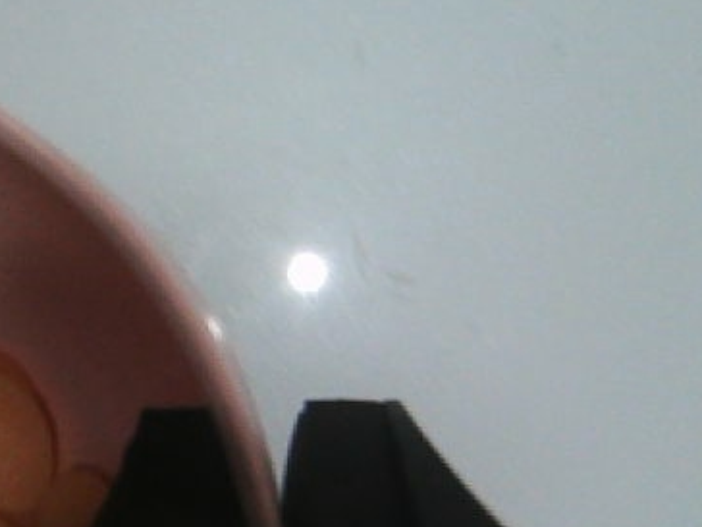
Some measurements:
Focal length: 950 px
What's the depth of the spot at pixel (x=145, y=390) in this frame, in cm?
15.0
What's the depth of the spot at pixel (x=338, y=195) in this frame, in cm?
38.5
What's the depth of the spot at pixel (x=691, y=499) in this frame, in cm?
33.5
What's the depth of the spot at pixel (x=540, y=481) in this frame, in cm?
33.3
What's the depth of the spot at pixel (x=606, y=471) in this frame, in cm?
33.7
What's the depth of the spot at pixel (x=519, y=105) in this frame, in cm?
41.6
